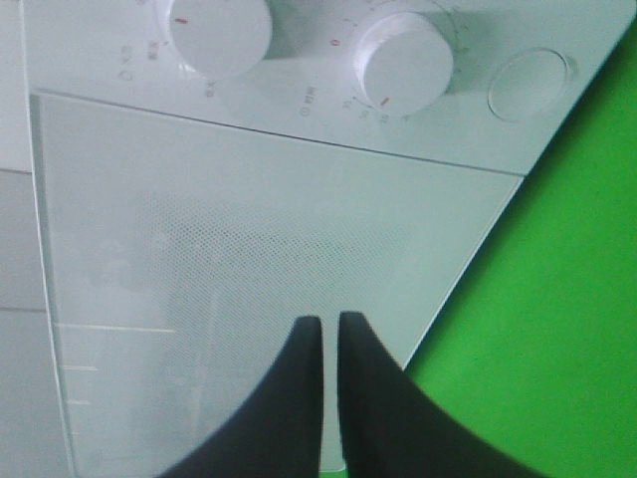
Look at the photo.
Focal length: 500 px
sensor-to-round button at (532, 82) distance:
0.217 metres
Euclidean distance the spot at pixel (250, 308) to the round button at (532, 82):
0.196 metres
the spot at pixel (613, 66) range from camera:
0.234 metres
